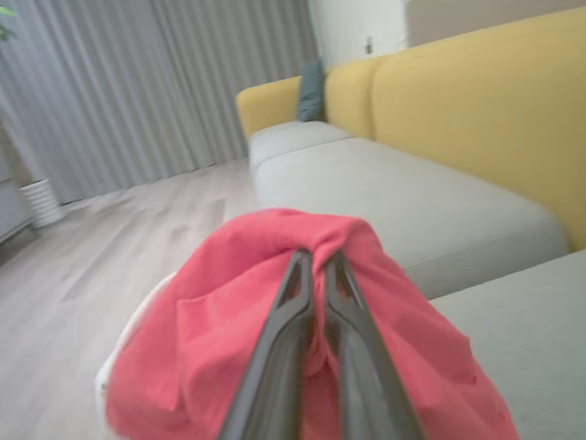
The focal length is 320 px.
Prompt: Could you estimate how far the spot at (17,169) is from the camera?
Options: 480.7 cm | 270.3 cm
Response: 270.3 cm

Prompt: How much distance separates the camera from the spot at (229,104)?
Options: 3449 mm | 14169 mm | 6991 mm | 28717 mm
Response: 3449 mm

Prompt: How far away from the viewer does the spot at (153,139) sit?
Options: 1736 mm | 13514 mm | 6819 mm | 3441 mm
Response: 3441 mm

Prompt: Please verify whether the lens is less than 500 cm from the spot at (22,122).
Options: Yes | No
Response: Yes

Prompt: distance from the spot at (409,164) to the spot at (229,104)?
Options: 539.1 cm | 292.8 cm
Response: 292.8 cm

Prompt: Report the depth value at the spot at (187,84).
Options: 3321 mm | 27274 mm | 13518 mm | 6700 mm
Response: 3321 mm

